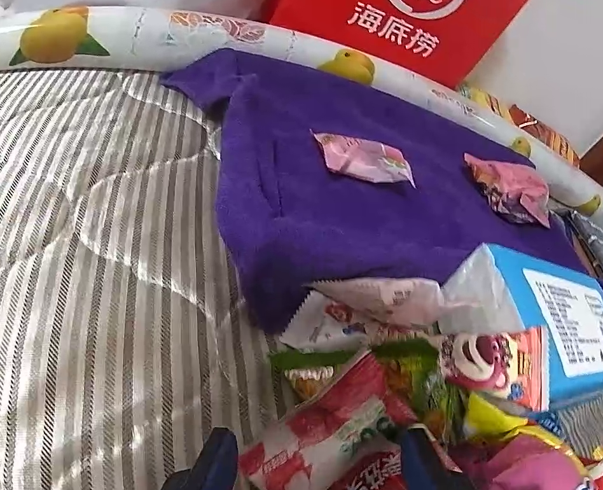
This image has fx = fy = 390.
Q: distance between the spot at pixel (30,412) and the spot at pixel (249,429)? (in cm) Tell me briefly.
That's roughly 8.8 centimetres.
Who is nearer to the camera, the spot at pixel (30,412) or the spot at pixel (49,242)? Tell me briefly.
Looks like the spot at pixel (30,412).
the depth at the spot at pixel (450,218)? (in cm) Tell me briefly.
30.0 centimetres or so.
